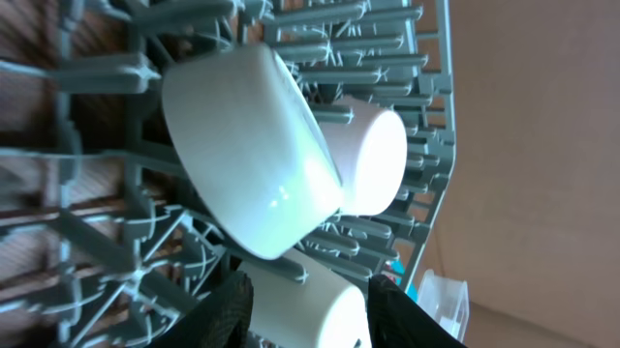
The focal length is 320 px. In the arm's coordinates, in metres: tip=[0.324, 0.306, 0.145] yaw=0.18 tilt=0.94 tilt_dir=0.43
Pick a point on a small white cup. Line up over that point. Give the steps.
Small white cup: at (366, 143)
Spot straight below the gripper: (104, 192)
Gap right in the image ≈ 0.163 m
Gap up in the image ≈ 0.019 m
Image right, in the arm's axes = (cos(yaw), sin(yaw)) = (cos(0.18), sin(0.18)) = (0.984, 0.179)
Image up, in the arm's axes = (-sin(yaw), cos(yaw)) = (-0.179, 0.984)
Move = gap right · image right + gap up · image up = 0.163 · (0.984, 0.179) + 0.019 · (-0.179, 0.984) = (0.157, 0.048) m
Goal = tip + move = (0.324, 0.306) + (0.157, 0.048) = (0.481, 0.354) m
Length of the move = √(0.157² + 0.048²) = 0.164 m
Lined up before moving (within 0.02 m)? 0.164 ≥ 0.02, so no
